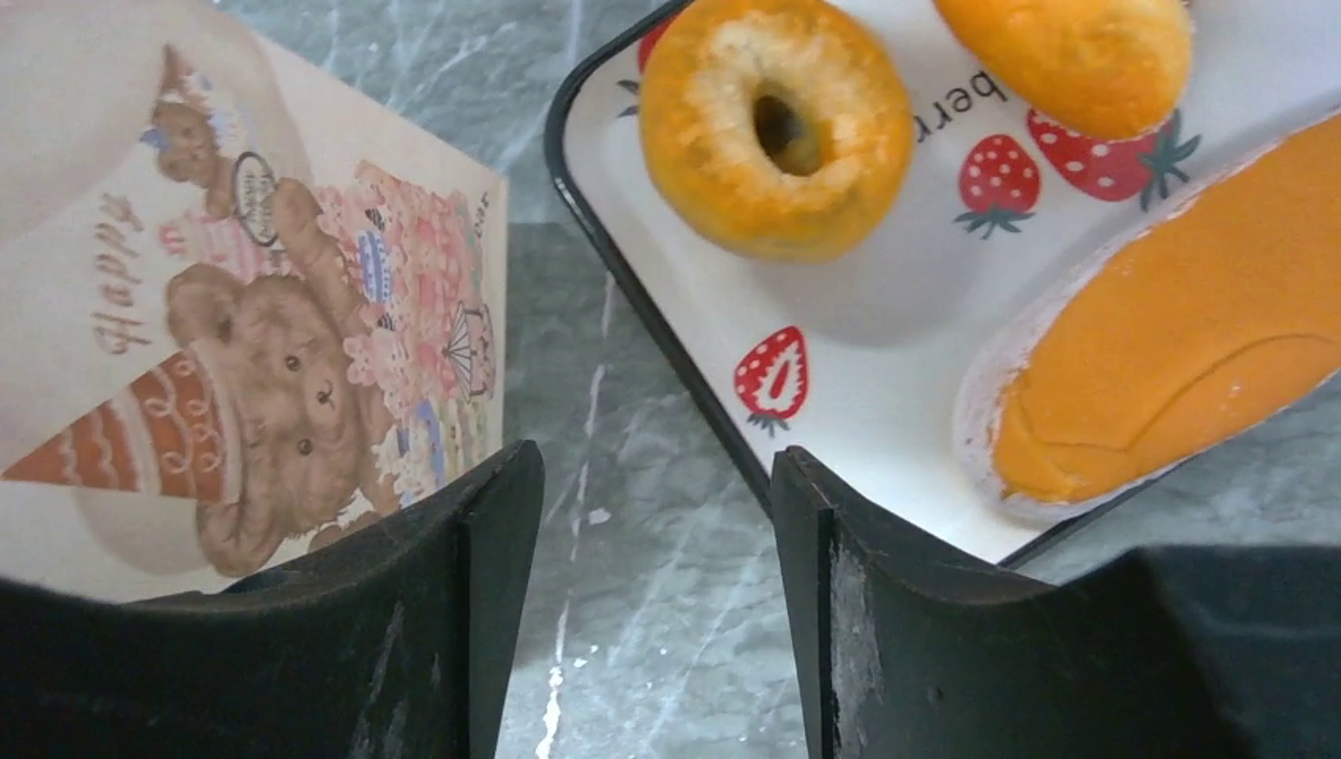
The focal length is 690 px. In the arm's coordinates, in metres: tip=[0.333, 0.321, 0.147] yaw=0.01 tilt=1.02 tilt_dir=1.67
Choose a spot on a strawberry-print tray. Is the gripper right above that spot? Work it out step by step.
Strawberry-print tray: at (884, 317)
Spot straight below the gripper: (721, 469)
Error right in the picture: about 0.067 m
Error up in the picture: about 0.061 m
Picture right, in the arm's axes = (cos(yaw), sin(yaw)) = (cos(0.01), sin(0.01)) = (1.000, 0.010)
Picture up, in the arm's axes = (-sin(yaw), cos(yaw)) = (-0.010, 1.000)
Move = error right * picture right + error up * picture up = 0.067 * (1.000, 0.010) + 0.061 * (-0.010, 1.000) = (0.066, 0.062) m
Target = tip + move = (0.333, 0.321) + (0.066, 0.062) = (0.399, 0.383) m
Length of the move = sqrt(0.066^2 + 0.062^2) = 0.091 m
Lined up (within 0.02 m)? 0.091 >= 0.02, so no
